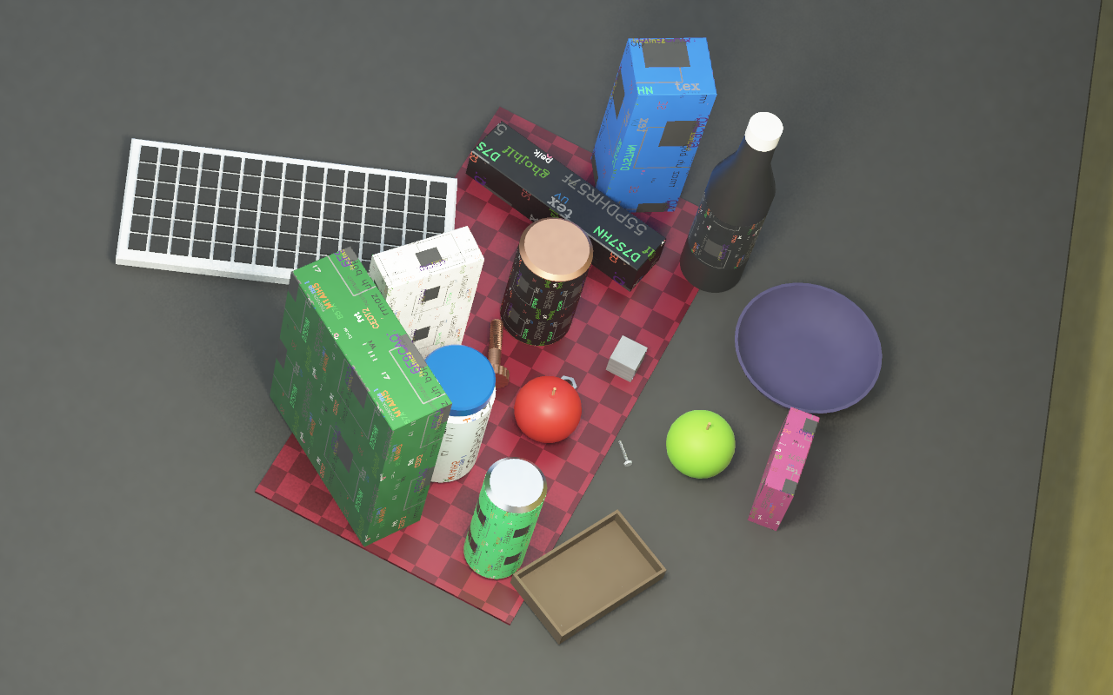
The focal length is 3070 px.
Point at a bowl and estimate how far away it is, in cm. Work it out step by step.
Location: (808, 347)
Opposite edges: (741, 315), (874, 382)
Apparent size = sqrt((874 - 741)**2 + (382 - 315)**2) = 149 px
Actual size ~ 13.6 cm
Depth = focal length * actual size / apparent size = 3070 * 13.6 / 149 = 280.2 cm
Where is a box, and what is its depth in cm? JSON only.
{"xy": [358, 395], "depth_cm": 251.1}
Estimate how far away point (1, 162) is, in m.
2.794
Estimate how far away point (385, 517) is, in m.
2.624
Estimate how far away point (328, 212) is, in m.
2.800
